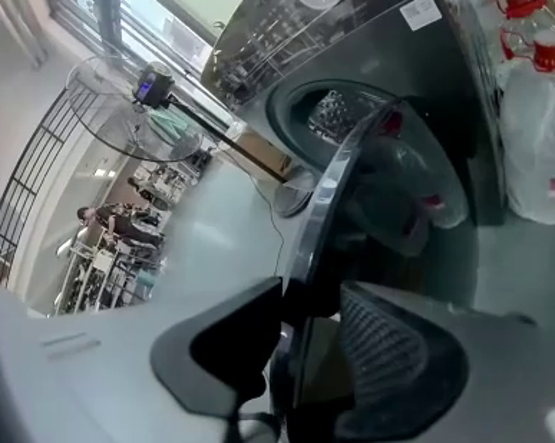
What distance separates the point at 419,16 from the camera?
Answer: 0.14 m
what's the real distance the point at 419,16 to the point at 182,230
Answer: 3.63 m
From the camera, how far is the point at 142,237?
Answer: 3.86 m
Report the depth value at the point at 230,48.
Answer: 0.32 m
Depth estimate for the point at 145,56, please.
Answer: 2.23 m
Which is the closer of the two, the point at 428,9 or the point at 124,73?
Answer: The point at 428,9
How far into the scene is the point at 182,230, counting from the camera?
Answer: 3.36 m
